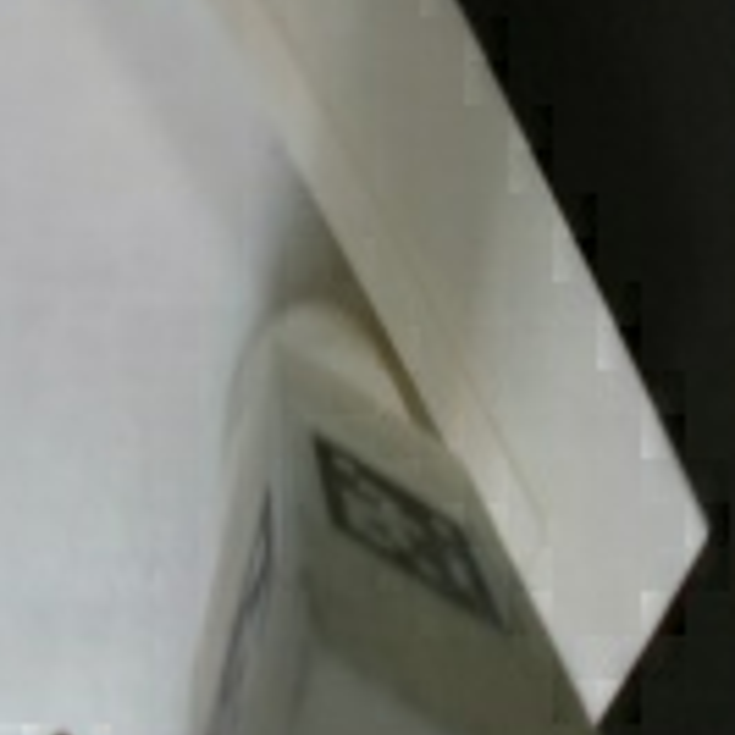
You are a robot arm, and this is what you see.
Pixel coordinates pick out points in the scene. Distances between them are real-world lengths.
Operator: Can you measure the spot at (x=361, y=699) to the spot at (x=157, y=41)?
Robot: ~0.101 m
Operator: How far is it from the spot at (x=549, y=704) over to the spot at (x=174, y=151)?
Robot: ~0.094 m
Operator: Is the spot at (x=19, y=560) less than 0.4 m from the camera? True or false?
Robot: True
Operator: Which one is less deep in the scene, the spot at (x=549, y=704) or the spot at (x=157, y=41)?
Robot: The spot at (x=549, y=704)
